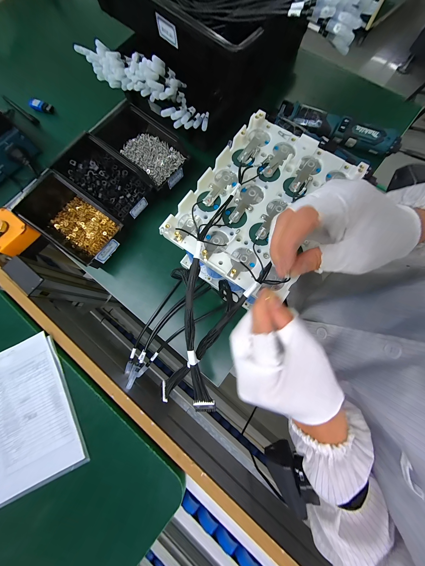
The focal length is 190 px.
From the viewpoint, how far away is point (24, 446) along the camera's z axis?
290mm

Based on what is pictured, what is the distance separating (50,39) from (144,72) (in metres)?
0.721

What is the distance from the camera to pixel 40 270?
37.8 cm

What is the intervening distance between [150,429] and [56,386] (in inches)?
6.75

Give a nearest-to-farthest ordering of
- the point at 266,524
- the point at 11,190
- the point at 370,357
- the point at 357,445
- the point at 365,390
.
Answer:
1. the point at 357,445
2. the point at 365,390
3. the point at 370,357
4. the point at 266,524
5. the point at 11,190

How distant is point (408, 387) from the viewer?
0.180 m

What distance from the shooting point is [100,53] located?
1.129 feet

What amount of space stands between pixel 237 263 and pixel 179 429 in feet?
1.004

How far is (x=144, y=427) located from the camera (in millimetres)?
300

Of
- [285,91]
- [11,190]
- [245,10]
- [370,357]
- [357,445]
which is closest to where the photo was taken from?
[357,445]

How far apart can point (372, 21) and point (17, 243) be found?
2.567 m

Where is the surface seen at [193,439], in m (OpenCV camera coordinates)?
(-0.033, 0.274, 0.332)

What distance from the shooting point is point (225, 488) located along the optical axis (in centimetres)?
28.5

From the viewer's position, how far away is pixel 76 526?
465 mm

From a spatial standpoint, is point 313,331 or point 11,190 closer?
point 313,331

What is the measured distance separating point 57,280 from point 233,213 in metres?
0.386

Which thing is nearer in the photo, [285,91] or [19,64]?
[285,91]

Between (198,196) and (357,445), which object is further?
(198,196)

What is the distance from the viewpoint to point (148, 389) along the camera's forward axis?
37.3 centimetres

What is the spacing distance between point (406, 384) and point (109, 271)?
0.468 metres

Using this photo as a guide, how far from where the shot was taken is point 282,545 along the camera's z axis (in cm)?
26.9

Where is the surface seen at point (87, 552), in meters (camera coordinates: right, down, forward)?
(-0.276, 0.596, 0.420)

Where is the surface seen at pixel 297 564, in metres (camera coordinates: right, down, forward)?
(0.116, 0.383, 0.259)
